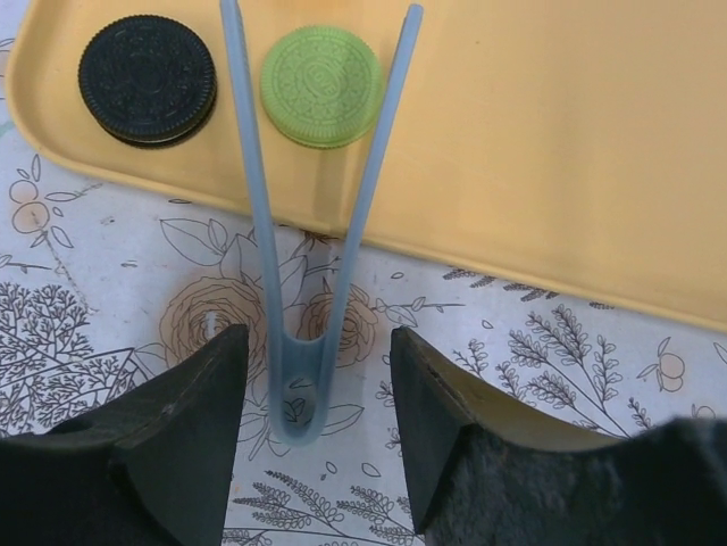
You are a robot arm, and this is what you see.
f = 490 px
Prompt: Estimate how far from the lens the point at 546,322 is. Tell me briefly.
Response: The depth is 181mm.

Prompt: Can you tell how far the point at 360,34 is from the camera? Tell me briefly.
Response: I'd estimate 189mm.

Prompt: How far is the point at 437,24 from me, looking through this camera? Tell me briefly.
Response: 194mm or so.

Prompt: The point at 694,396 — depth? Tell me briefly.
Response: Roughly 184mm from the viewpoint.

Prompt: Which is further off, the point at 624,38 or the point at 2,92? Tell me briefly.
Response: The point at 624,38 is further.

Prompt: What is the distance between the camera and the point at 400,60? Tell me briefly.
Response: Approximately 182mm.

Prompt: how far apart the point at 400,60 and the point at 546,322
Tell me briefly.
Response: Looks like 108mm.

